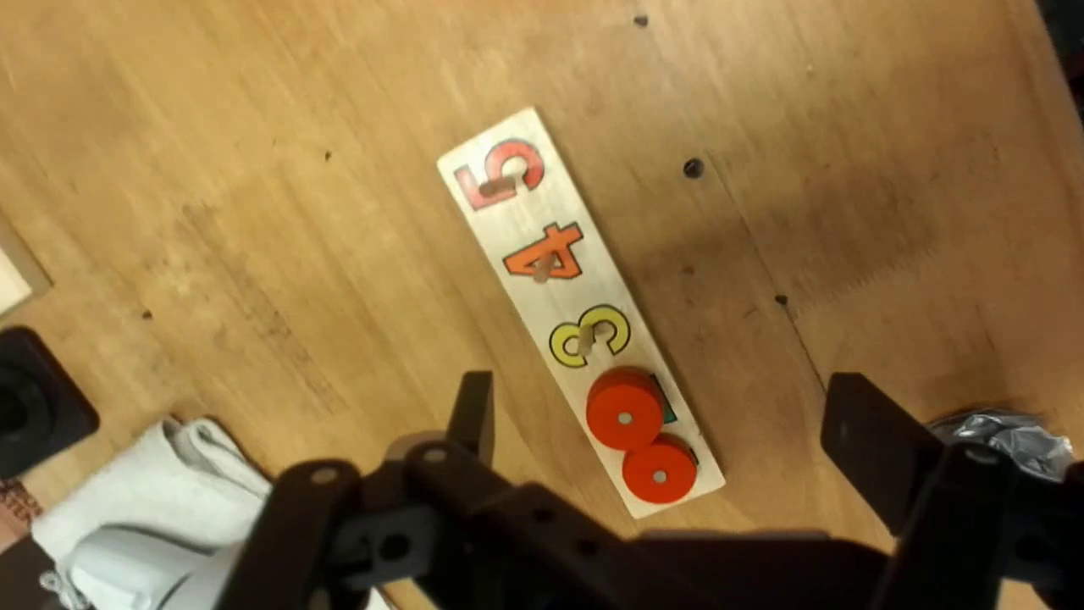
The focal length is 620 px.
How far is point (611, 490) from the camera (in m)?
0.342
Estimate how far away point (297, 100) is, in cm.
30.2
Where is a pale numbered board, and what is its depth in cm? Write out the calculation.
Pixel: (528, 221)
Edges: (536, 344), (629, 294)
Apparent span = sqrt((629 - 536)**2 + (344 - 294)**2) = 106 px
Physical span ~ 5.3 cm
Distance = focal length * physical span / apparent span = 620 * 5.3 / 106 = 31.0 cm
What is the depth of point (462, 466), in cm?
11.1
